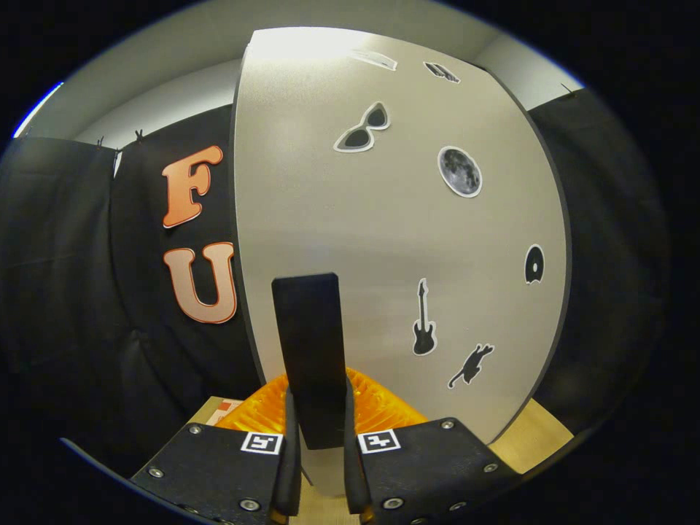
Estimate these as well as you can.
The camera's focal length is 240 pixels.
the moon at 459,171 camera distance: 16.6 cm
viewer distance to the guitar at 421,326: 17.0 cm
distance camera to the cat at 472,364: 18.3 cm
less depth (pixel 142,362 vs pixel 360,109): pixel 360,109
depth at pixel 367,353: 16.4 cm
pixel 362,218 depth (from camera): 15.9 cm
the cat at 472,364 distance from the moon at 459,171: 19.2 cm
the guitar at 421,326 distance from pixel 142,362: 108.0 cm
